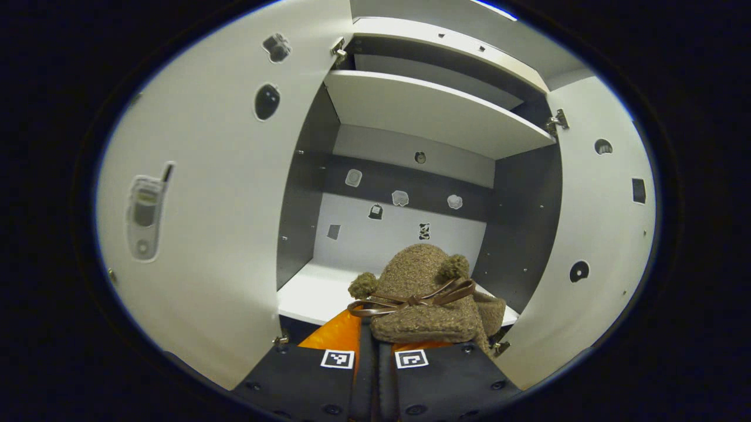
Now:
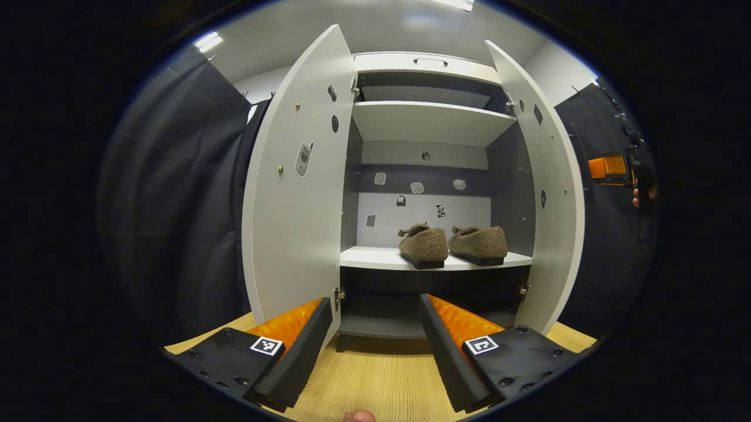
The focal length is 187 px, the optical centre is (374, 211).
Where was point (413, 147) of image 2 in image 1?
[406, 142]
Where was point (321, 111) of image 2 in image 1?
[231, 78]
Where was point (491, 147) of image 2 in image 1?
[505, 161]
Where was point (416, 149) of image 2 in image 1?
[409, 145]
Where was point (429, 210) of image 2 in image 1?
[409, 229]
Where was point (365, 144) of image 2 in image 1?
[342, 128]
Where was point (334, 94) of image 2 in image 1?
[281, 49]
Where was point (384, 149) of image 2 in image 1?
[367, 139]
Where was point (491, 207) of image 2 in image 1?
[484, 235]
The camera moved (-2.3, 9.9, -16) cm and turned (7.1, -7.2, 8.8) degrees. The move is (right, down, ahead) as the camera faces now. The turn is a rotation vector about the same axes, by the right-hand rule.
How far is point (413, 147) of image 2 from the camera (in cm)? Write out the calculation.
Same point in image 1: (406, 142)
Lens distortion: too large to triangulate
Depth ≈ 64.3 cm
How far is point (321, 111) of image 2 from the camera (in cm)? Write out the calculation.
Same point in image 1: (231, 78)
Lens distortion: too large to triangulate
Depth ≈ 25.3 cm
